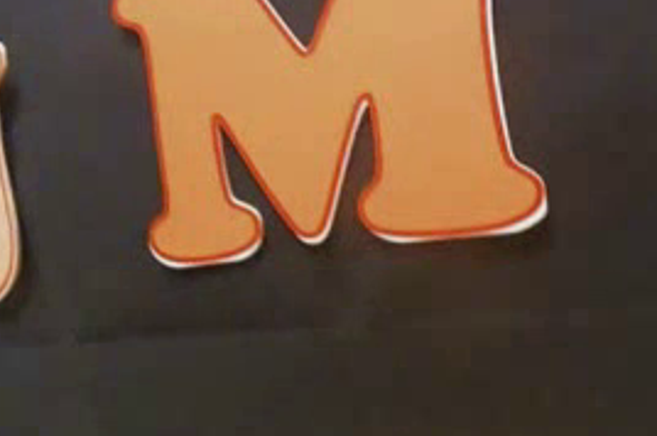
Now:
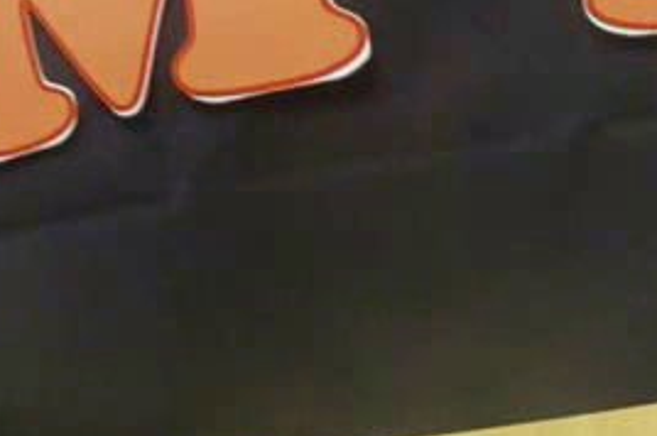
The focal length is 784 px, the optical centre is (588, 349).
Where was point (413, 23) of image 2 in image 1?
[584, 180]
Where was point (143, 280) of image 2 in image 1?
[309, 391]
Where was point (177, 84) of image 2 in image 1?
[362, 220]
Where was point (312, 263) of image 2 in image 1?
[474, 394]
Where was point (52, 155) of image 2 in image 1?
[234, 268]
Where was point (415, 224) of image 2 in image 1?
[575, 367]
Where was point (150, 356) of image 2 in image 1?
out of view
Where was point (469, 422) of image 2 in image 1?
out of view
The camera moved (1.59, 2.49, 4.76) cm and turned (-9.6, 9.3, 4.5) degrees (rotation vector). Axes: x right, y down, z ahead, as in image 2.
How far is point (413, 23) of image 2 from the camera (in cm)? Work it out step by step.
Match in image 1: (584, 180)
Lens distortion: too large to triangulate
Depth by eye ≈ 52.1 cm
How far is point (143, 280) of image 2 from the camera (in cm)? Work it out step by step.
Match in image 1: (309, 391)
Lens distortion: too large to triangulate
Depth by eye ≈ 60.5 cm
